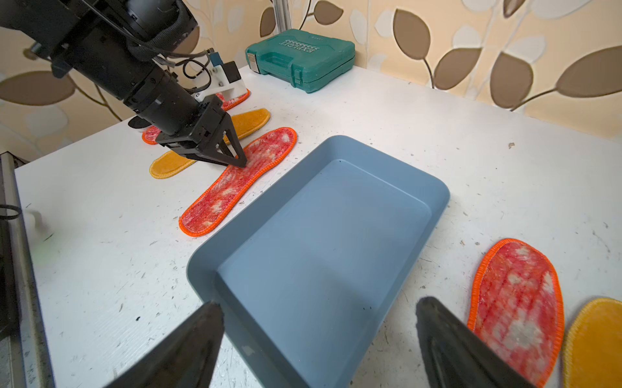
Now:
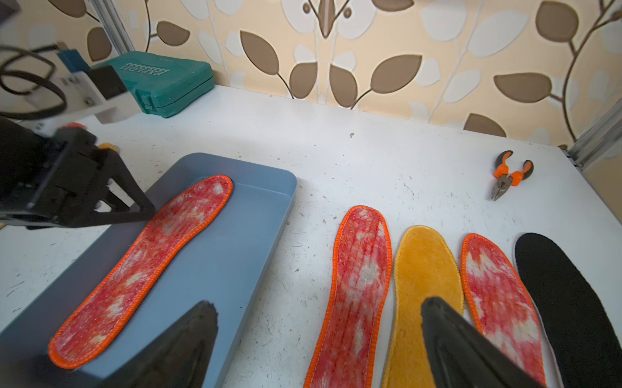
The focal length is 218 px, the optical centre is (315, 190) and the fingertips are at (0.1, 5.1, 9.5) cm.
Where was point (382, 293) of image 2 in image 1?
[543, 370]
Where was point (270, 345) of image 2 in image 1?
[385, 354]
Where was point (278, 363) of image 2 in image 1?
[392, 378]
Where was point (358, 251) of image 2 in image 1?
[510, 298]
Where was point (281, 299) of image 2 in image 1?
[402, 311]
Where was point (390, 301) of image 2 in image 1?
[554, 384]
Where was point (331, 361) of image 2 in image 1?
out of view
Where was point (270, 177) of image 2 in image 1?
[411, 178]
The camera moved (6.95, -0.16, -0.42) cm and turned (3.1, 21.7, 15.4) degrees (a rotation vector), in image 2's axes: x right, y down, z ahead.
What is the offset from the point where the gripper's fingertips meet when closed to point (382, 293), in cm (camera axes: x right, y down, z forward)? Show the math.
Match in image 1: (543, 370)
Lens distortion: small
Without the rotation = (543, 370) rotated by (-3.1, -21.7, -15.4) degrees = (447, 296)
Disparity in x = 447 - 382 = 65 px
Pixels from centre = 447 - 315 = 132 px
Depth = (focal length * move right - pixels from centre * move ahead) / disparity = (218 * 6.95 - 132 * (-0.42)) / 65 = (1515.1 - (-55.44)) / 65 = 1570.54 / 65 = 24.2 cm
Right of the camera: about 7.4 cm
Down from the camera: about 10.8 cm
Offset = (right, down, depth) - fingertips = (7.4, 10.8, 24.2) - (0.1, 5.1, 9.5) = (7.3, 5.7, 14.7) cm
If I closed now, would that point be between the fingertips? no
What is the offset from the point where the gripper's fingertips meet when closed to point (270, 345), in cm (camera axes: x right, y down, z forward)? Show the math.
Match in image 1: (385, 354)
Lens distortion: small
Without the rotation = (385, 354) rotated by (-3.1, -21.7, -15.4) degrees = (342, 346)
Disparity in x = 342 - 270 = 72 px
Pixels from centre = 342 - 315 = 27 px
Depth = (focal length * move right - pixels from centre * move ahead) / disparity = (218 * 6.95 - 27 * (-0.42)) / 72 = (1515.1 - (-11.34)) / 72 = 1526.44 / 72 = 21.2 cm
Right of the camera: about -4.5 cm
Down from the camera: about 14.2 cm
Offset = (right, down, depth) - fingertips = (-4.5, 14.2, 21.2) - (0.1, 5.1, 9.5) = (-4.6, 9.1, 11.7) cm
If I closed now, would that point be between the fingertips? no
